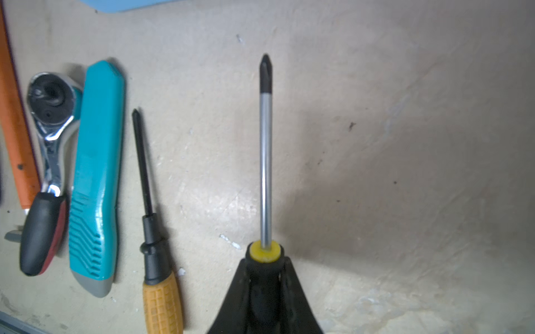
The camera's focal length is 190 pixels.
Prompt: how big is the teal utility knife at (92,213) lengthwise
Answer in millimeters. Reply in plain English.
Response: Taking its longest dimension, the teal utility knife at (92,213) measures about 154 millimeters.

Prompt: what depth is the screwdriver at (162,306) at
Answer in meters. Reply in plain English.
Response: The depth of the screwdriver at (162,306) is 0.125 meters.

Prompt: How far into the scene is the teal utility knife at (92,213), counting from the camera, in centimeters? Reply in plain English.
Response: The depth of the teal utility knife at (92,213) is 12.8 centimeters.

